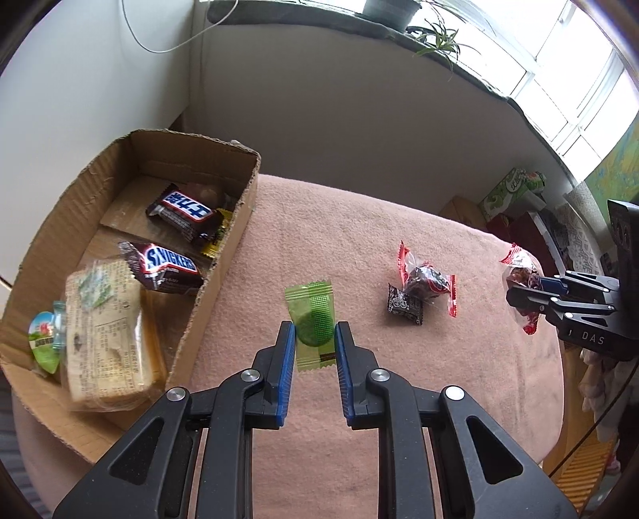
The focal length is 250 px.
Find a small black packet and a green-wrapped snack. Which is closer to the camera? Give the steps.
Small black packet: at (403, 305), depth ≈ 21.7 cm
Green-wrapped snack: at (314, 325), depth ≈ 11.9 cm
Compare the depths: 11.9 < 21.7
Closer: green-wrapped snack
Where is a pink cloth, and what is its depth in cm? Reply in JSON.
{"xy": [359, 239], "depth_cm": 25.3}
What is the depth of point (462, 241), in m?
0.30
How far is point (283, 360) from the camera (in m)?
0.09
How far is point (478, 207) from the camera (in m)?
0.83
